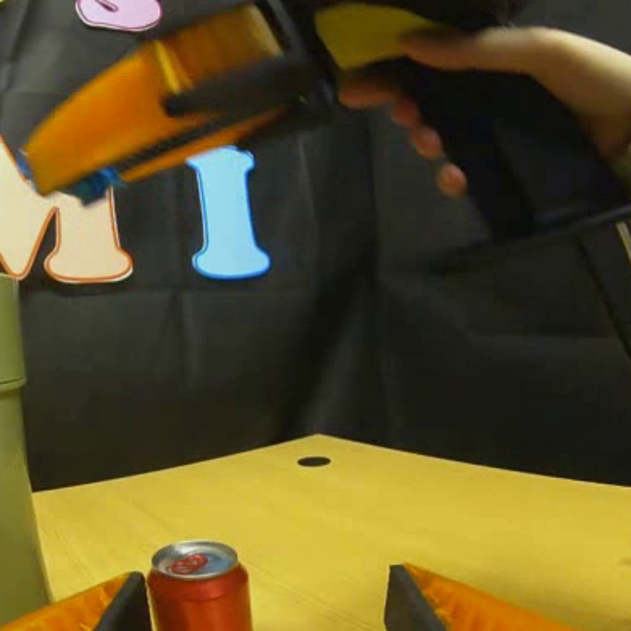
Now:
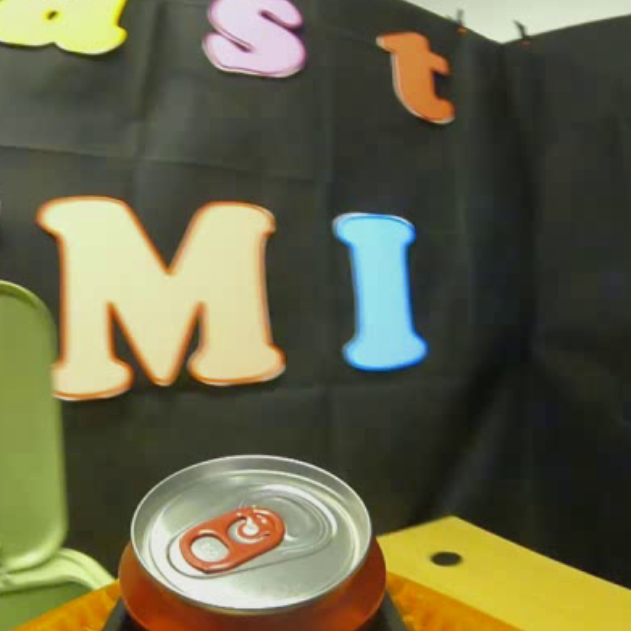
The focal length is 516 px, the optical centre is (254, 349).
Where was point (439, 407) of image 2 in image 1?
[288, 314]
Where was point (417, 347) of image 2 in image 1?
[262, 260]
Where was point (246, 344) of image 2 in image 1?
[97, 247]
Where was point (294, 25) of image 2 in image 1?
out of view
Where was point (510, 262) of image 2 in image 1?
[350, 192]
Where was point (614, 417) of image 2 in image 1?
[463, 321]
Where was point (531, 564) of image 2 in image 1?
[399, 459]
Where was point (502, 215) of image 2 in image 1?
[341, 151]
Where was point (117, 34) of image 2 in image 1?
out of view
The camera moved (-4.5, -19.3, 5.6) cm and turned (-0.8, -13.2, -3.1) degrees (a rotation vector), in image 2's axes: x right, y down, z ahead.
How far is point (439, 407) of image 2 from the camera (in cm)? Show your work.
In image 1: (288, 314)
Lens distortion: too large to triangulate
Estimated depth ≈ 91.2 cm
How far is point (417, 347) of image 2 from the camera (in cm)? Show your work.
In image 1: (262, 260)
Lens distortion: too large to triangulate
Estimated depth ≈ 87.8 cm
